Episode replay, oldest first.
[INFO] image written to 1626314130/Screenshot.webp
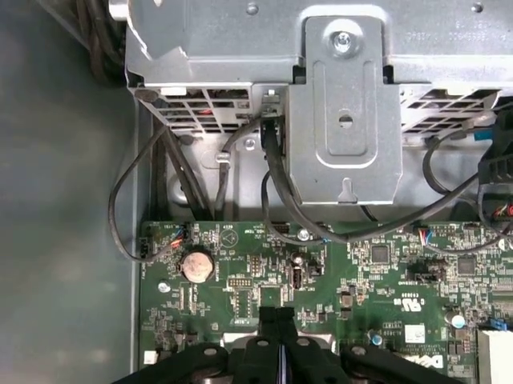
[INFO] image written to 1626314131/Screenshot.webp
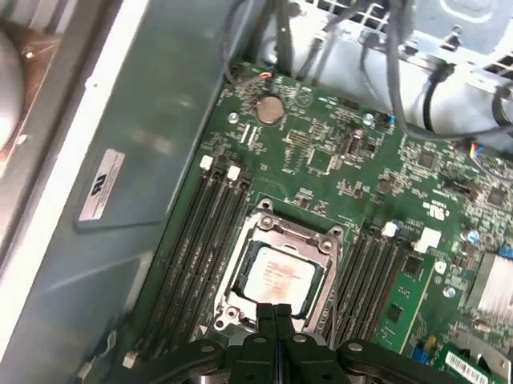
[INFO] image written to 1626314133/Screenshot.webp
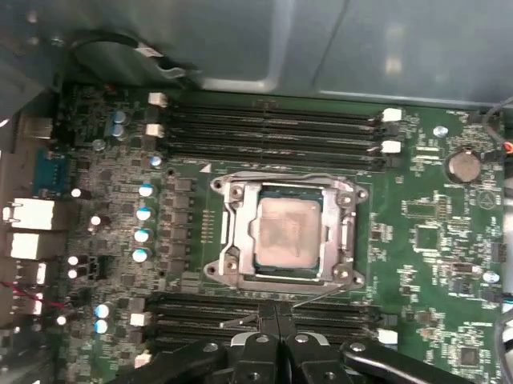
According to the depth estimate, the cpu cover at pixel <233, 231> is 20 cm from the camera.
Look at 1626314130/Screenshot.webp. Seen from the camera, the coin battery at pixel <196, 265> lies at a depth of 21 cm.
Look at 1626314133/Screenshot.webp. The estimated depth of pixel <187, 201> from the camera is 20 cm.
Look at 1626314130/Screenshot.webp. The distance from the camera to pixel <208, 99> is 16 cm.
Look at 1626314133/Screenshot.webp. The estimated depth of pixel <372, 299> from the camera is 20 cm.
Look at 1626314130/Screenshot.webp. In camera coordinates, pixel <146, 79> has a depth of 14 cm.
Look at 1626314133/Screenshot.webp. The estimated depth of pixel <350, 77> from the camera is 19 cm.
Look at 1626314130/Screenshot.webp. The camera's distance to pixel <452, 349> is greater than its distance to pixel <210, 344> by 10 cm.
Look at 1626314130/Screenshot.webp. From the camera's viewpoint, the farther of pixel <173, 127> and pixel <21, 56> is pixel <173, 127>.
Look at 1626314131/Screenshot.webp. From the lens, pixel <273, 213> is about 24 cm away.
